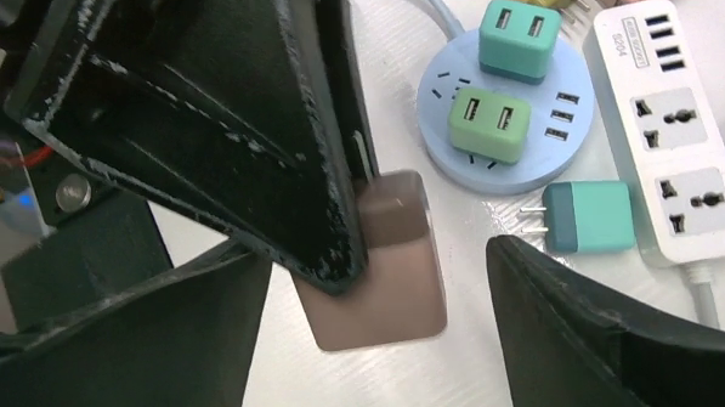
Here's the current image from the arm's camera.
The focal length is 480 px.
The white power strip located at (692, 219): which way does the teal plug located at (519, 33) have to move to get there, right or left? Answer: right
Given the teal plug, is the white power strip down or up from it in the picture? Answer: down
